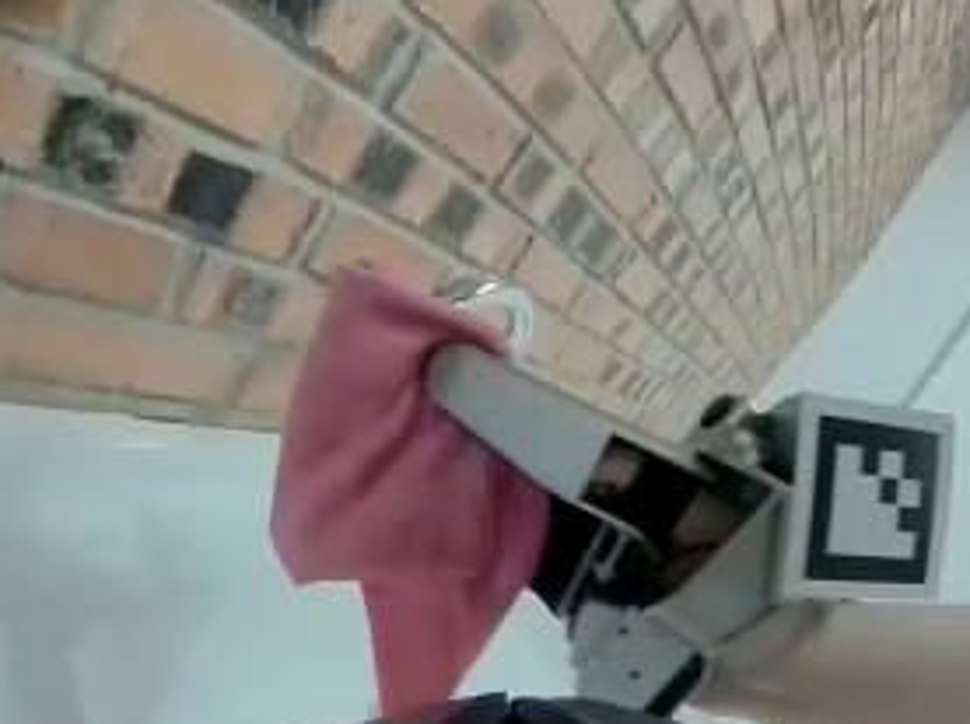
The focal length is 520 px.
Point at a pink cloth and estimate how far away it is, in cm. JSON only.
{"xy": [397, 501], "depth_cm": 19.5}
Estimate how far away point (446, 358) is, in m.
0.19
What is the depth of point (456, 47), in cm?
30.3
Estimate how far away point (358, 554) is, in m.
0.20
